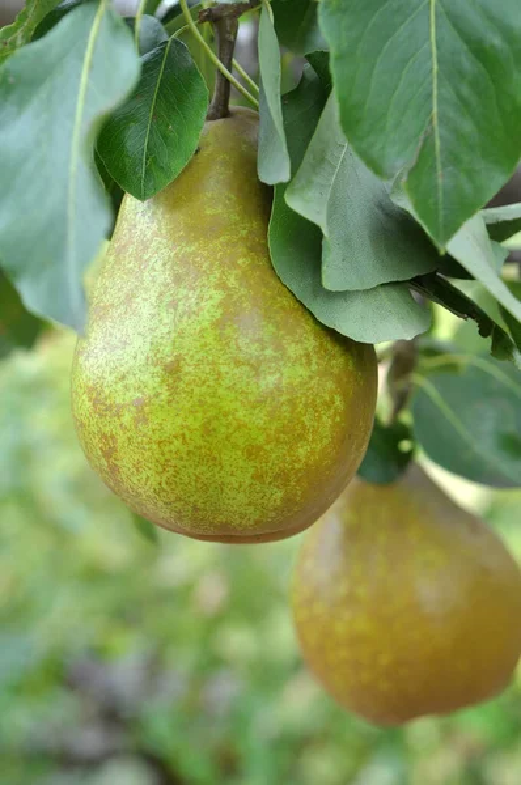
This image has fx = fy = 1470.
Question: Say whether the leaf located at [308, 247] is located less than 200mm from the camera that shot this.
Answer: No.

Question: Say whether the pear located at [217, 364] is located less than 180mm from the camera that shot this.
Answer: No.

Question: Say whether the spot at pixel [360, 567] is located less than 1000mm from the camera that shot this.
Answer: Yes.

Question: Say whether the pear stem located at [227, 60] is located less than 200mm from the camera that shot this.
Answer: No.

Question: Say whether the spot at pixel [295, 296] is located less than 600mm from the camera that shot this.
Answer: Yes.

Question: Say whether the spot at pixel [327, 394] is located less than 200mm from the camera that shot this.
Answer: No.

